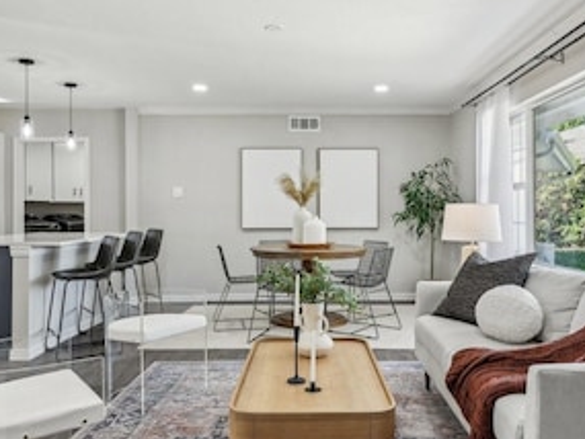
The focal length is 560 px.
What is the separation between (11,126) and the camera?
7319 millimetres

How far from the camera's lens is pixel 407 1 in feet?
11.4

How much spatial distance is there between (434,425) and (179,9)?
118 inches

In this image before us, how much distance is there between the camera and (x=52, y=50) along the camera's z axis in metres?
4.71

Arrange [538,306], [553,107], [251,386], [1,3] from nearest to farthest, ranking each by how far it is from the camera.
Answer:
[251,386]
[538,306]
[1,3]
[553,107]

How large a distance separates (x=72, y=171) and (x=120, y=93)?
1.53 metres

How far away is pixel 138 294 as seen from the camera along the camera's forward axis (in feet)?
11.8

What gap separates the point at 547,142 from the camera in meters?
4.58

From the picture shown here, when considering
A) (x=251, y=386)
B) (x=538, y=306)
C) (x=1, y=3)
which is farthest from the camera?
(x=1, y=3)

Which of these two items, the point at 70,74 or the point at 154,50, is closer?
the point at 154,50

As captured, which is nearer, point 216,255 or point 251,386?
point 251,386

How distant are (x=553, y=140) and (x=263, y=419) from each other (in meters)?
3.54

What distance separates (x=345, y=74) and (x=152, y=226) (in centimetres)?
333

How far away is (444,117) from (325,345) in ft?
16.4

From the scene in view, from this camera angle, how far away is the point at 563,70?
3.94 meters

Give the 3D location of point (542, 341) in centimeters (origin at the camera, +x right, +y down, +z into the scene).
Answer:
(139, 68, 302)

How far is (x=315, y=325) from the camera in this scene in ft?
8.99

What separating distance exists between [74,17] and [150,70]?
1419 millimetres

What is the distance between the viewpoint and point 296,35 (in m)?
4.20

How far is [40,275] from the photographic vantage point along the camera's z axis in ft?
14.9

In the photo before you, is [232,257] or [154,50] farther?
[232,257]

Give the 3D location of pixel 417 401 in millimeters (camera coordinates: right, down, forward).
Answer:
(773, 1110, 3364)

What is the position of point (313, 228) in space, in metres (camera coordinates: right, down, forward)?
(0.19, 0.08, 4.84)
